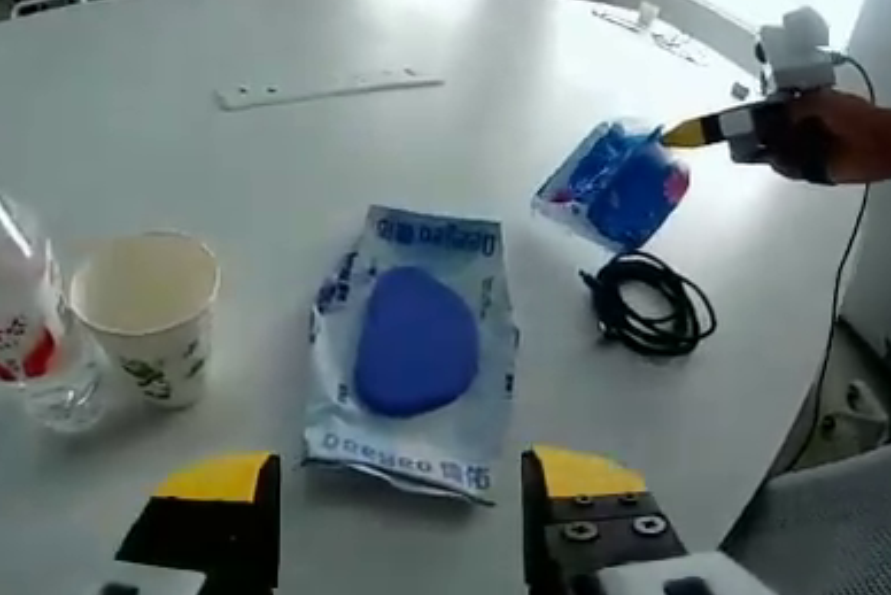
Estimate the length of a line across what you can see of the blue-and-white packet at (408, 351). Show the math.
Actual span ≈ 12.3 cm
Opposite edges: (310, 338), (512, 365)
Span in pixels = √((512 − 310)² + (365 − 338)²) = 204 px
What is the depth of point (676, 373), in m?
0.314
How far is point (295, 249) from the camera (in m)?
0.343
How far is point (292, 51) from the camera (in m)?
0.613
